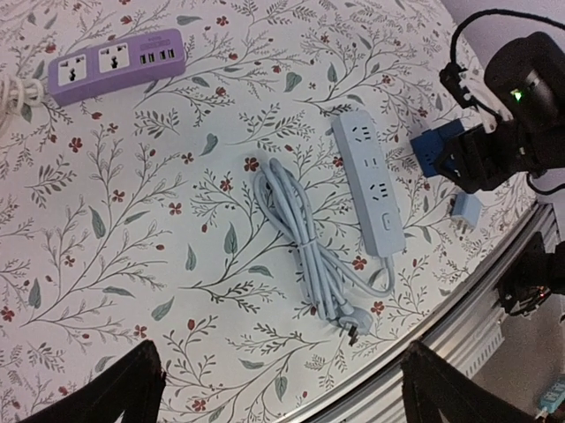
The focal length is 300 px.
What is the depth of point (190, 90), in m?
0.31
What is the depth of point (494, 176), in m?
0.26
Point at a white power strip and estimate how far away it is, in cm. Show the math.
Position in the image: (354, 129)
Edge pixels: (350, 112), (389, 256)
Apparent size = sqrt((389 - 350)^2 + (256 - 112)^2) = 149 px
Physical size: about 17.3 cm
Distance from the camera = focal length * physical size / apparent size = 300 * 17.3 / 149 = 34.8 cm
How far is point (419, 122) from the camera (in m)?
0.40
